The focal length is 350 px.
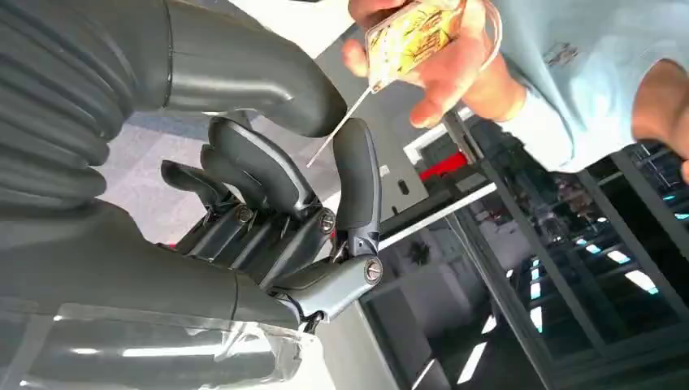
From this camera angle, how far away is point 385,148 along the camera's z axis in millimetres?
1068

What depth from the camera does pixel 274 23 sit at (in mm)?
510

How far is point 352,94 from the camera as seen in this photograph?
3.942 feet

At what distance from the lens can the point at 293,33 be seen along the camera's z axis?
545 mm

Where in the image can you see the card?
[337, 130]

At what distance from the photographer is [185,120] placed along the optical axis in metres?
1.830
